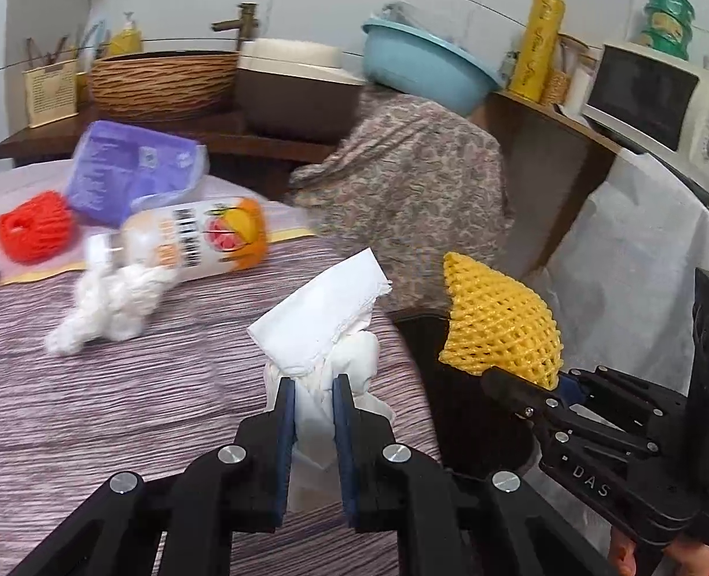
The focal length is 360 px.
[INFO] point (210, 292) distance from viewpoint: 0.260 meters.
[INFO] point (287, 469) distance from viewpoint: 0.077 meters.
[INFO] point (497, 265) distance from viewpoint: 0.849 meters.
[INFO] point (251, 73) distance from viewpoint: 0.507 meters.
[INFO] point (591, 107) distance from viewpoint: 0.643 meters.
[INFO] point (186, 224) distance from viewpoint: 0.228 meters.
